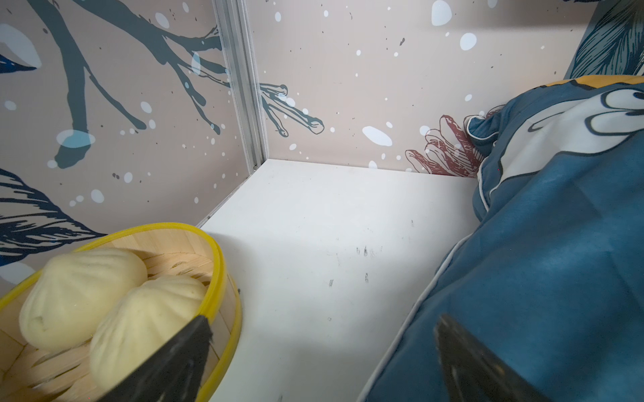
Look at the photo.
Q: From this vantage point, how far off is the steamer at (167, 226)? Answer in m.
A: 0.23 m.
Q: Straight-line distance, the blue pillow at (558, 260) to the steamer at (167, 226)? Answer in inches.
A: 12 in.
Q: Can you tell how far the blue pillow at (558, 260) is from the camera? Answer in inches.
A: 5 in.
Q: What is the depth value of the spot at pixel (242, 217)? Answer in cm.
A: 34 cm.
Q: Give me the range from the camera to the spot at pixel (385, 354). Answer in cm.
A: 19 cm.
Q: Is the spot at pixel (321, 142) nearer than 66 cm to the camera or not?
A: Yes.
